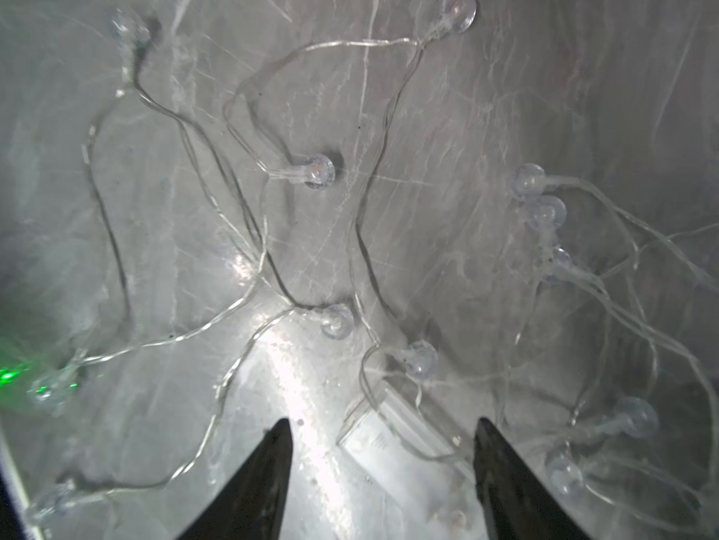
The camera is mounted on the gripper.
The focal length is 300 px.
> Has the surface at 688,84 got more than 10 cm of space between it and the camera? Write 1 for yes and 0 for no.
1
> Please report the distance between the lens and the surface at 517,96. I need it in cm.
14.6 cm
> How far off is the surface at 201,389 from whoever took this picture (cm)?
16.4 cm
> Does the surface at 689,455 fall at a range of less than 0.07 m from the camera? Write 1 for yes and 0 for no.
0
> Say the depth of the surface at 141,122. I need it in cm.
16.2 cm
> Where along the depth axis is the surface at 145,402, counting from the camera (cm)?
16.7 cm
